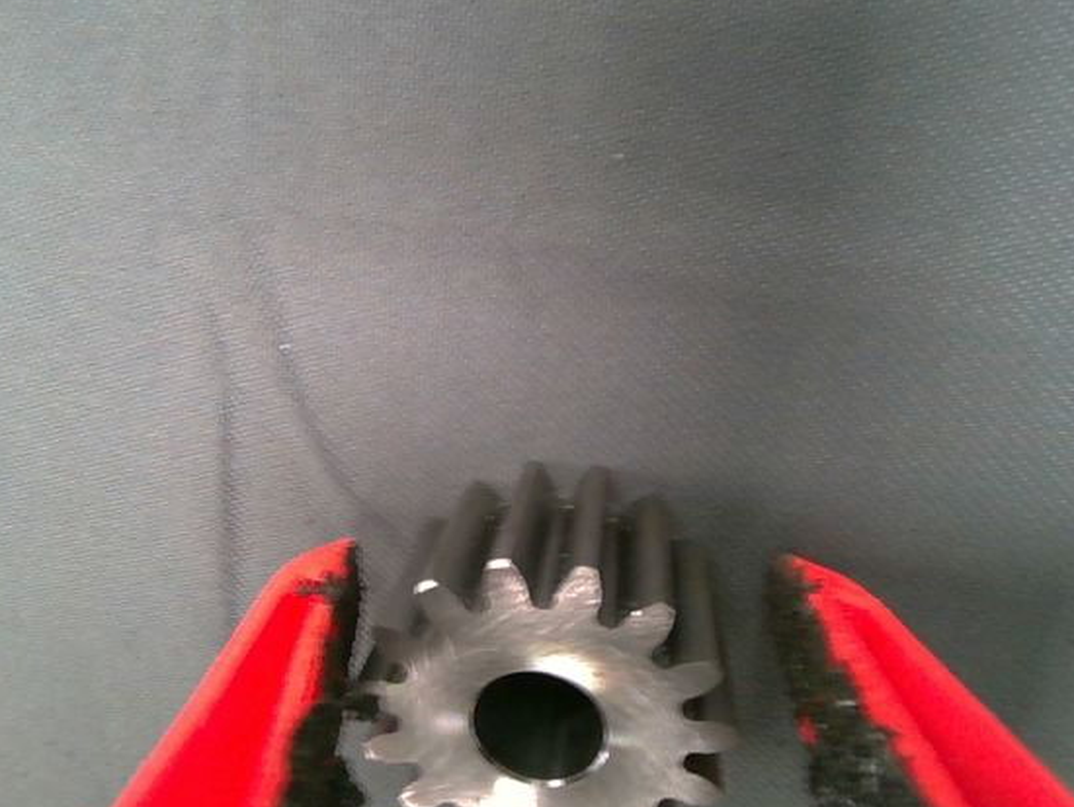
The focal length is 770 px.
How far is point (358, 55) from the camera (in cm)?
9.0
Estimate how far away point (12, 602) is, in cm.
12.8
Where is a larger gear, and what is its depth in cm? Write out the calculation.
Location: (547, 669)
Edge pixels: (371, 661), (719, 661)
Apparent span = 719 - 371 = 348 px
Physical span ≈ 3.6 cm
Distance from the camera = focal length × physical span / apparent span = 770 × 3.6 / 348 = 8.0 cm
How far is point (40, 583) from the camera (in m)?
0.12
